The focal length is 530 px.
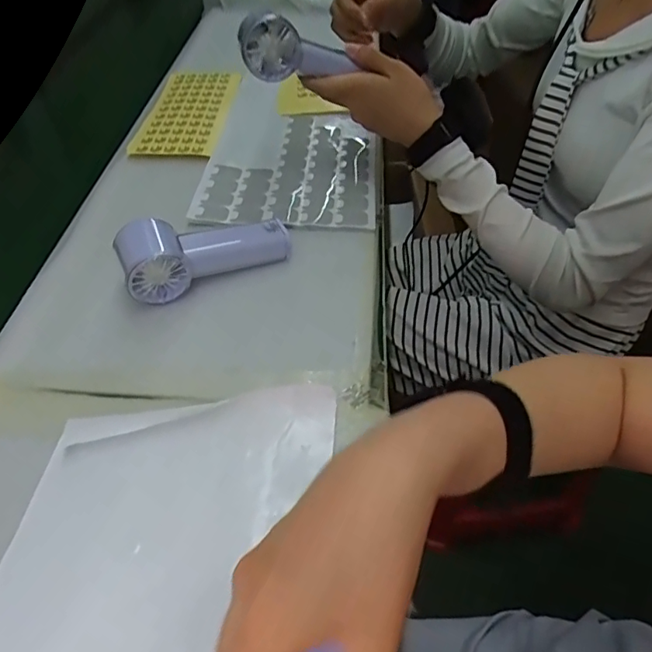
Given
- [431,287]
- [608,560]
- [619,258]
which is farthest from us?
[431,287]

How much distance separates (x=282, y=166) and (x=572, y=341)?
41.3 centimetres

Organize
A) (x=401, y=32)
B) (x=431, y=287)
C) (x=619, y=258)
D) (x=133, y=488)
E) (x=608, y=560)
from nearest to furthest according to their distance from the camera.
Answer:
(x=133, y=488), (x=619, y=258), (x=608, y=560), (x=401, y=32), (x=431, y=287)

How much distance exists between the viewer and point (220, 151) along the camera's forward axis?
62.0cm

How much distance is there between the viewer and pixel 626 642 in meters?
0.397

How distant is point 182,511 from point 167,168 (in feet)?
1.407

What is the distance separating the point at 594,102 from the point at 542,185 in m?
0.125

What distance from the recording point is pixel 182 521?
336mm

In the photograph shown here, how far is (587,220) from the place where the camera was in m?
0.507

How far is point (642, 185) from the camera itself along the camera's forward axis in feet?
1.485

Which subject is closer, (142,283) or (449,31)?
(142,283)

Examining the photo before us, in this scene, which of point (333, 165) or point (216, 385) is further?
point (333, 165)

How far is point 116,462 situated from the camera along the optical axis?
14.02 inches

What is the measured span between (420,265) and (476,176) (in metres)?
0.323

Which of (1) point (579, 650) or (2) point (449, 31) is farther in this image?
(2) point (449, 31)

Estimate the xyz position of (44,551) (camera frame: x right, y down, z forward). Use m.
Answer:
(-0.171, 0.137, 0.320)

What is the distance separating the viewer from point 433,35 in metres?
0.663

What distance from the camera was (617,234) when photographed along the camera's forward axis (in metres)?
0.483

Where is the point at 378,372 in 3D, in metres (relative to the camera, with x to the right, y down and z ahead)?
(0.042, 0.038, 0.424)

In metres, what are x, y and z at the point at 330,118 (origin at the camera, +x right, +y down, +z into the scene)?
(0.006, -0.270, 0.684)

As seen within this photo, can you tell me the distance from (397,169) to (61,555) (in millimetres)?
922

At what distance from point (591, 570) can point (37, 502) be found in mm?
566

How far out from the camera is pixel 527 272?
574 millimetres
